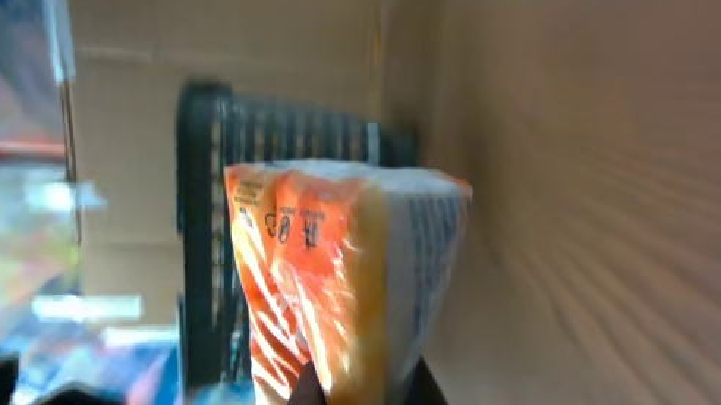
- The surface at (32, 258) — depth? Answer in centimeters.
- 103.9 cm
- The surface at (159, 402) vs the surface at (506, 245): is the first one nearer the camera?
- no
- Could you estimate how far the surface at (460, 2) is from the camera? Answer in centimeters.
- 46.0 cm
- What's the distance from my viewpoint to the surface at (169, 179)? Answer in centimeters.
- 101.1 cm
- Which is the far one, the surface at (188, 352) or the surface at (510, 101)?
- the surface at (188, 352)
